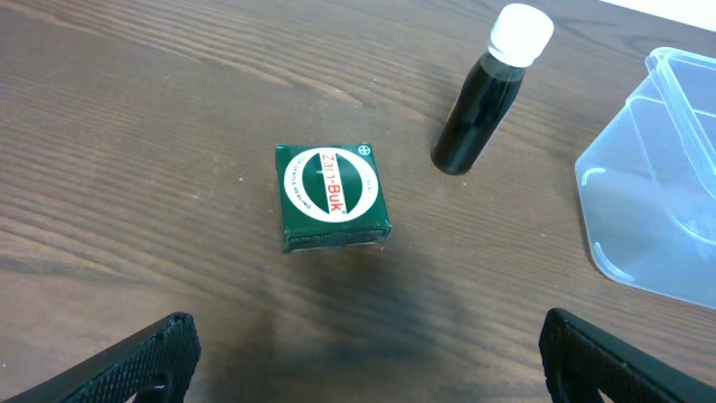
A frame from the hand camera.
closer object to fingertips the white cap vs the small green box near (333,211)	small green box
